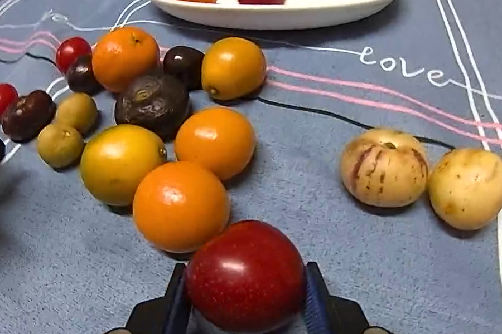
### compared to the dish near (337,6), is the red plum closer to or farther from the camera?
closer

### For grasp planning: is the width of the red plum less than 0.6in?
no

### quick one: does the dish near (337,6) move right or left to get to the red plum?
left

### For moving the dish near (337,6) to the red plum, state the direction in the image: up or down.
down

